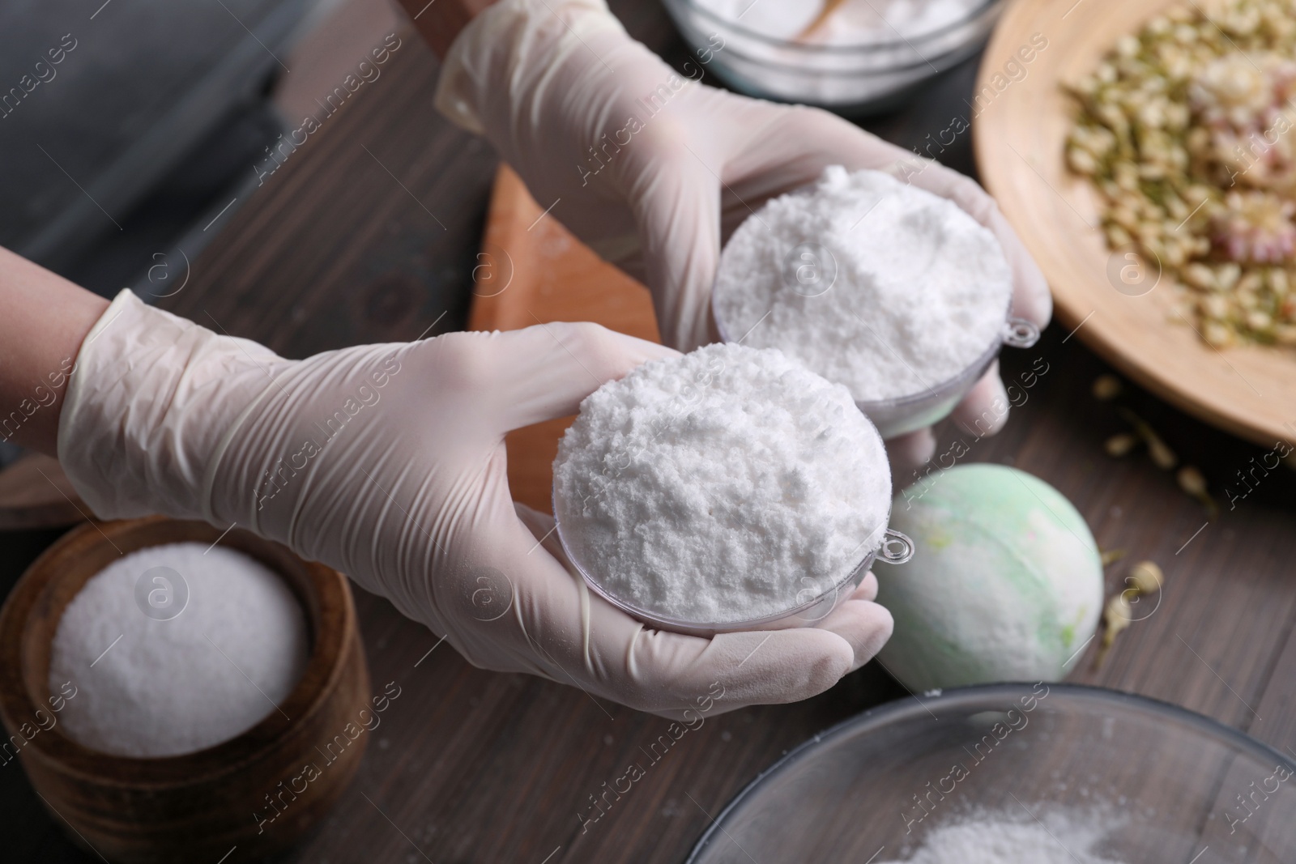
Is the glass bowl with white powder at pixel (722, 492) more than 10 cm in width?
No
The glass bowl with white powder at pixel (722, 492) or the wooden cutting board at pixel (546, 294): which one is farther away from the camera?
The wooden cutting board
Based on this photo, what's the distance between the glass bowl with white powder at pixel (722, 492) and the wooden cutting board at pixel (546, 294)?
About 17.7 cm
How much distance separates the camera from the white latex glove at pixel (415, 492)?
About 31.3 cm
